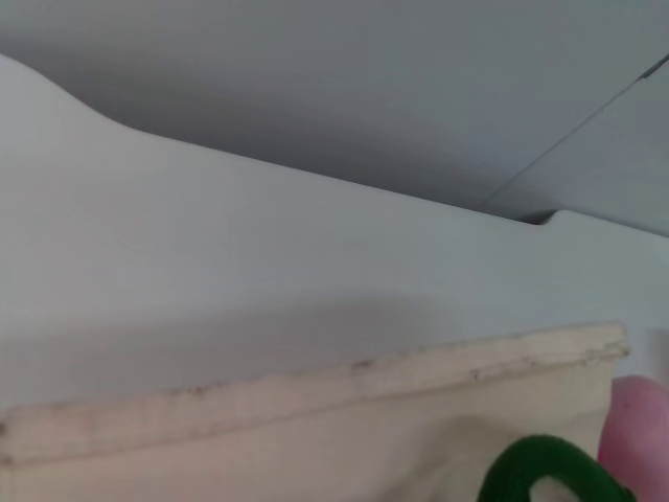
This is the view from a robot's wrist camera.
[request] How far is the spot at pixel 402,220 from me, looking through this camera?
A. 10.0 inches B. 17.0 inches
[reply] B
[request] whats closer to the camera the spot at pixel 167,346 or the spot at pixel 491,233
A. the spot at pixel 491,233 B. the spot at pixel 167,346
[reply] B
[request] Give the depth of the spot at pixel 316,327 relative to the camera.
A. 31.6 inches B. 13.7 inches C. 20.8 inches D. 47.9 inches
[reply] B
